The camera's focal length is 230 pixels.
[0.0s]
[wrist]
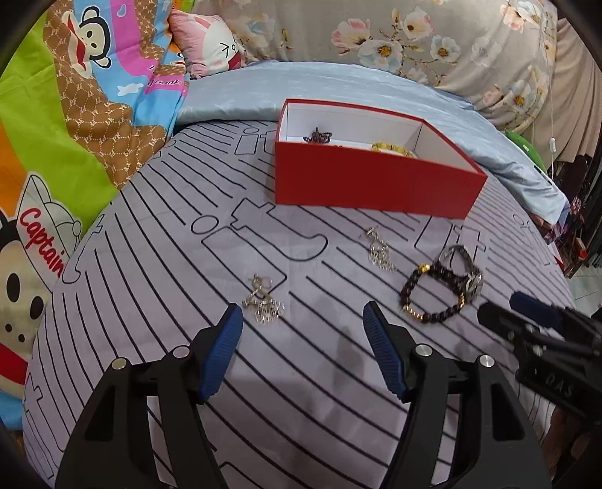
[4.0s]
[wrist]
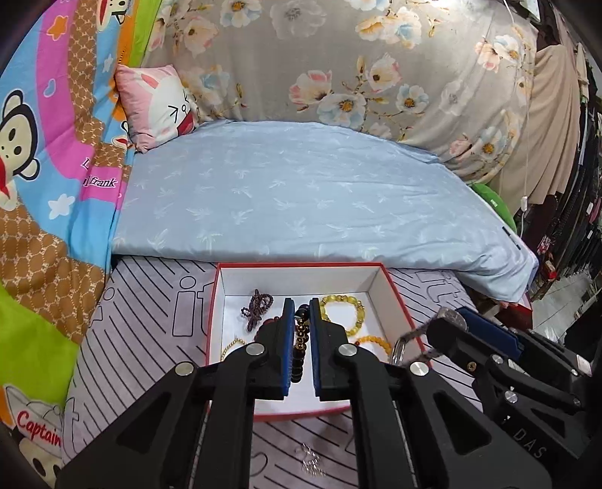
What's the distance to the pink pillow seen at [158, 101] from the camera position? 0.574 meters.
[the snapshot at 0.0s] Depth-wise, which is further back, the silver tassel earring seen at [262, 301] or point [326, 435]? The silver tassel earring seen at [262, 301].
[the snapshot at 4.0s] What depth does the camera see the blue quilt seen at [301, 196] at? 0.495 meters.
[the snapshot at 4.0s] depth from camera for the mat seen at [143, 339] 0.232 meters.
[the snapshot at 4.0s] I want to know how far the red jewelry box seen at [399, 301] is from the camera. 0.274 meters.
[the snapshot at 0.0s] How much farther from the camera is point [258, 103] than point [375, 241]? 0.162 meters.
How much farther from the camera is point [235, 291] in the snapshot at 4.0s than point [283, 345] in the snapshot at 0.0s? 0.174 meters.
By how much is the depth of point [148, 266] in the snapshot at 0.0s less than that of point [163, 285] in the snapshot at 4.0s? 0.143 meters.
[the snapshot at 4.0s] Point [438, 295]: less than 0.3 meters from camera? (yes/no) No.
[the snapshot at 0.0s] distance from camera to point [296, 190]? 0.209 meters.
